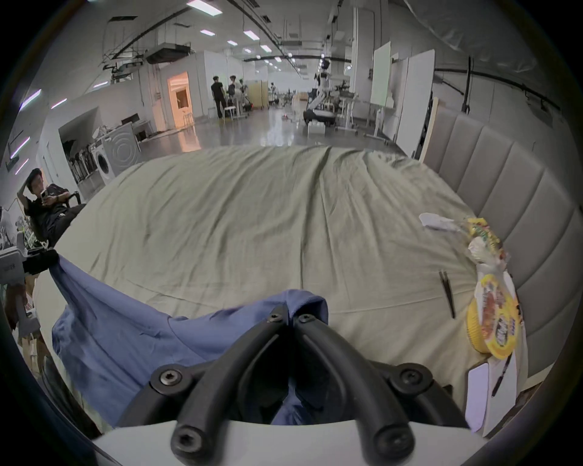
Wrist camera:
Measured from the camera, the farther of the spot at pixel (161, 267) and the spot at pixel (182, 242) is the spot at pixel (182, 242).
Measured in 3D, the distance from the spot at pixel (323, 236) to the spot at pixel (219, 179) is 0.39 m.
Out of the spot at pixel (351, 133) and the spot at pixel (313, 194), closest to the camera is the spot at pixel (313, 194).
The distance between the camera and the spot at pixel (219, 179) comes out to 0.52 m.
